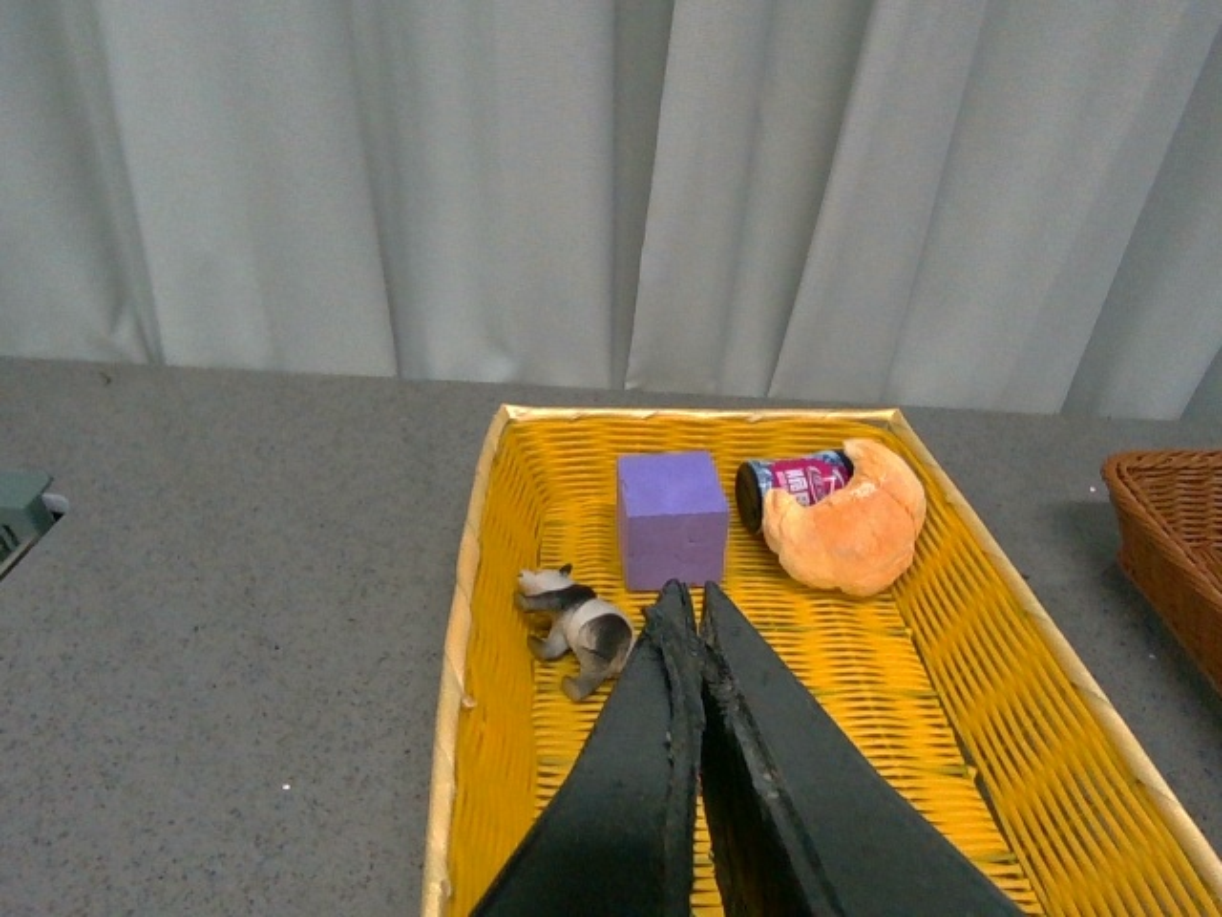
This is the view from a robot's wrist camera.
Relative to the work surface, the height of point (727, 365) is 2.8 centimetres.
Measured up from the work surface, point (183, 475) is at 0.0 centimetres.
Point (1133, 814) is 5.8 centimetres above the work surface.
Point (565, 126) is 21.4 centimetres above the work surface.
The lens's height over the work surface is 33.0 centimetres.
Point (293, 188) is 16.1 centimetres above the work surface.
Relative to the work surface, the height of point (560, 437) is 4.6 centimetres.
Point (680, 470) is 7.1 centimetres above the work surface.
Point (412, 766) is 0.0 centimetres above the work surface.
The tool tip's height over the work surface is 25.6 centimetres.
